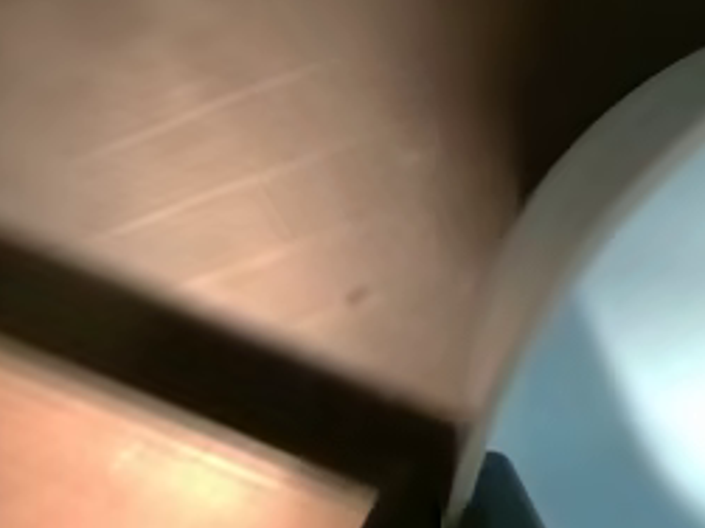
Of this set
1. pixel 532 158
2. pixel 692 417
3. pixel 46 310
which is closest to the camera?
pixel 692 417

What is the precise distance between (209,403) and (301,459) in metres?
0.018

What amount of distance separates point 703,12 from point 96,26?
0.282ft

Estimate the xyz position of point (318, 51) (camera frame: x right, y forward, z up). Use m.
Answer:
(-0.005, 0.130, 0.030)

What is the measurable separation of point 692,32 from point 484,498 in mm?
74

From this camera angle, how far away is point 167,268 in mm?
146

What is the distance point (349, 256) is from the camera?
0.463 feet

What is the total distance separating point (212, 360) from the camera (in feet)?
0.500

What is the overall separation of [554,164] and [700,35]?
1.07 inches

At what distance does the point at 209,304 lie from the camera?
148 millimetres

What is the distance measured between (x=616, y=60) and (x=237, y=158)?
0.057 metres

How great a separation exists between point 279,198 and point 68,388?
0.053 m

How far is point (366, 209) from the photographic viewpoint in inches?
5.42

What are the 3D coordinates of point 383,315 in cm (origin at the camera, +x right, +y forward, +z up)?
(0.5, 14.4, -0.8)

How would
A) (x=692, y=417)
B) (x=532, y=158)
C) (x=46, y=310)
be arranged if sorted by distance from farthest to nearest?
(x=46, y=310) → (x=532, y=158) → (x=692, y=417)

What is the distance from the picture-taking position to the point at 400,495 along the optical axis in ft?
0.296

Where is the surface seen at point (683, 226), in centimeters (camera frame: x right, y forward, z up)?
(3.8, 10.2, 0.4)

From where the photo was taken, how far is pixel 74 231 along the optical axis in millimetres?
146

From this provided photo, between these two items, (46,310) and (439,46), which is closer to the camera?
(439,46)

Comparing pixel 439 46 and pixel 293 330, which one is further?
pixel 293 330

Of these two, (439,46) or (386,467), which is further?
(386,467)

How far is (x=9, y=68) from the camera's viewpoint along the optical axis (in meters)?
0.137

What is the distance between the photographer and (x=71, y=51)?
0.135 meters
